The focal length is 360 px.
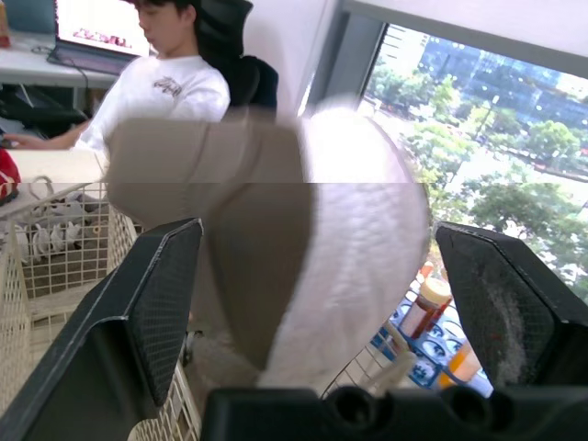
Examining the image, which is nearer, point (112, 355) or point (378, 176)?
point (112, 355)

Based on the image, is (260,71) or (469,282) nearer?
(469,282)

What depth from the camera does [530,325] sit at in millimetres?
66

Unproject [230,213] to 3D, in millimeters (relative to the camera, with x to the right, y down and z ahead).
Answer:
(-17, -1, 102)

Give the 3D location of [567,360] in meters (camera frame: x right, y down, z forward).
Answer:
(0.047, 0.025, 0.061)

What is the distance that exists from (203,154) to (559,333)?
10.3cm

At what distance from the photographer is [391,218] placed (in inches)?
3.91

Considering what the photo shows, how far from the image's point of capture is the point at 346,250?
9.4 centimetres

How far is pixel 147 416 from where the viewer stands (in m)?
0.070

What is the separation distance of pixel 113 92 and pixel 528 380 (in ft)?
3.523

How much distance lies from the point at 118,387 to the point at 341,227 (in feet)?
0.196

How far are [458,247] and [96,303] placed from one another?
0.082m

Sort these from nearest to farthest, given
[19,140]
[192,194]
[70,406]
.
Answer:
1. [70,406]
2. [192,194]
3. [19,140]

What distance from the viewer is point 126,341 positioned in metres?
0.061

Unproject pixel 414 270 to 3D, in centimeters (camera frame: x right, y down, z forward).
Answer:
(3.6, 1.6, 10.6)

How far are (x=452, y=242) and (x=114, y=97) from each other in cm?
102.8

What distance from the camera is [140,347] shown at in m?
0.063

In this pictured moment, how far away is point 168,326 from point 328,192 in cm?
5.1

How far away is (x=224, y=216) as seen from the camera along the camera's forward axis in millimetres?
103

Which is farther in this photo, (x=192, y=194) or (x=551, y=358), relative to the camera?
(x=192, y=194)

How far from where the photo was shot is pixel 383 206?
9.9 centimetres

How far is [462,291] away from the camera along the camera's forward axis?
8.9 cm

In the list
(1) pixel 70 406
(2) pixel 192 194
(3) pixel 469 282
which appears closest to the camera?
(1) pixel 70 406
